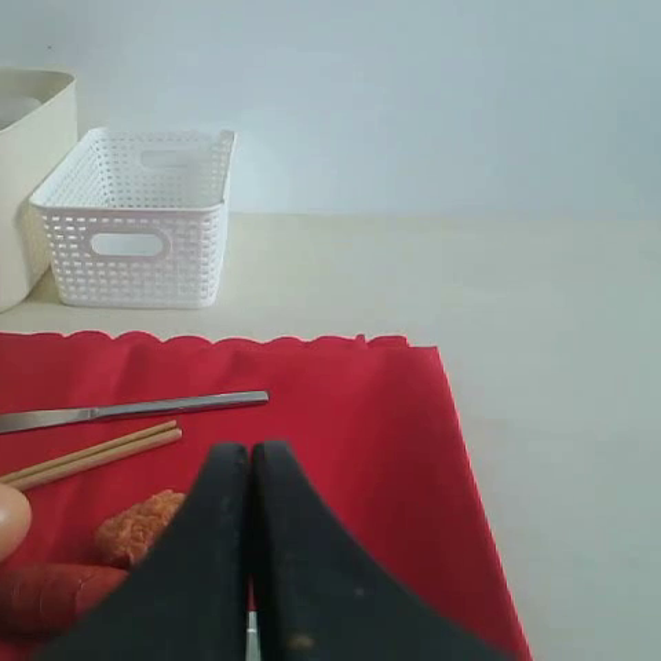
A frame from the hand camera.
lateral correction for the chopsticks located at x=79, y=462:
left
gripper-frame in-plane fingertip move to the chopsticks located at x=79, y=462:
9.1 centimetres to the left, 14.5 centimetres down
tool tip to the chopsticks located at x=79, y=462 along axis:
23.2 centimetres
